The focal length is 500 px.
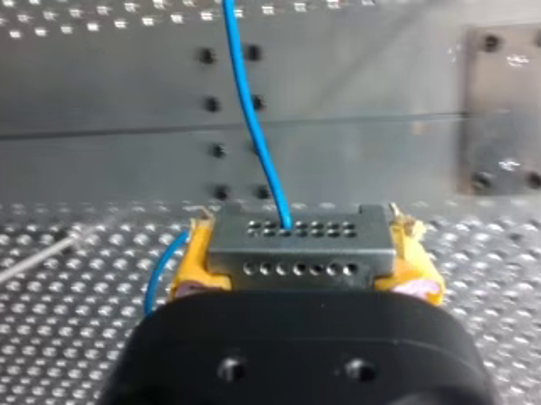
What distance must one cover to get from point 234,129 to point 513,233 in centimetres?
19.5

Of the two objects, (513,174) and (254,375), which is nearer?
(254,375)

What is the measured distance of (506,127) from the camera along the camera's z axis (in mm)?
295

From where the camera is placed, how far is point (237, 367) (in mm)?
75

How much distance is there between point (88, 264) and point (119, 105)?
0.425 feet

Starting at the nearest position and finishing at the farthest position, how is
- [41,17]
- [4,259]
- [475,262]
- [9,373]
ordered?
[475,262] < [41,17] < [4,259] < [9,373]

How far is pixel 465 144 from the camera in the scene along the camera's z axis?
30.6 cm

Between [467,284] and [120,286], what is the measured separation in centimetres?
25.8

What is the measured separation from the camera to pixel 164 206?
373 millimetres

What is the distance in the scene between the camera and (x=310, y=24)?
1.021 feet

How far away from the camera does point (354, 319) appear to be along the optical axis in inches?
3.17

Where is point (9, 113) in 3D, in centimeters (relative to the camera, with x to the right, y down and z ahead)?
(-18.9, -6.4, 38.2)

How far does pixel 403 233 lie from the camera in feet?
0.417

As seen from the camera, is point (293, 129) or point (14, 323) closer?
point (293, 129)

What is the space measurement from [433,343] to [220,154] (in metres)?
0.284

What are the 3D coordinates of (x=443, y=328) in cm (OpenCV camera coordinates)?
(2.8, 2.0, 8.0)

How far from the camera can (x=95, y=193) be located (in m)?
0.384

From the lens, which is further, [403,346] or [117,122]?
[117,122]

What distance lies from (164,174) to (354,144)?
137 millimetres

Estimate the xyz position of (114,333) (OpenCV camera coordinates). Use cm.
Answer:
(-12.6, 10.6, 41.8)

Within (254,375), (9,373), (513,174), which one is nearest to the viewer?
(254,375)

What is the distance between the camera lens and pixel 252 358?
0.244 feet

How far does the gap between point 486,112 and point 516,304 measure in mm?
131
